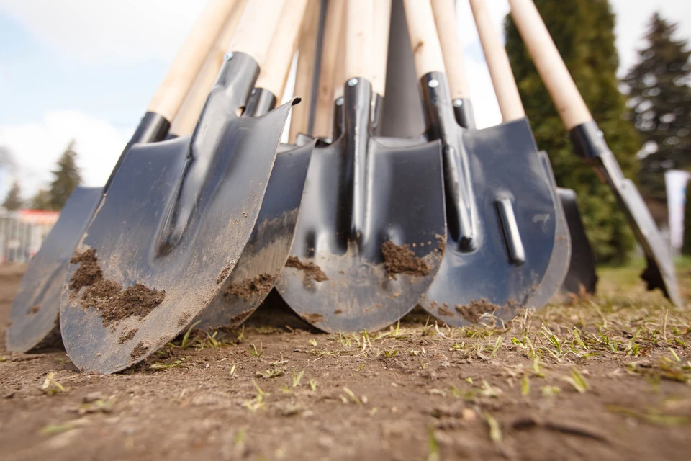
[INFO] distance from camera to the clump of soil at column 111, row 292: 445 millimeters.
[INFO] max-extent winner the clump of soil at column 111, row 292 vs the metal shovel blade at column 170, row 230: The metal shovel blade.
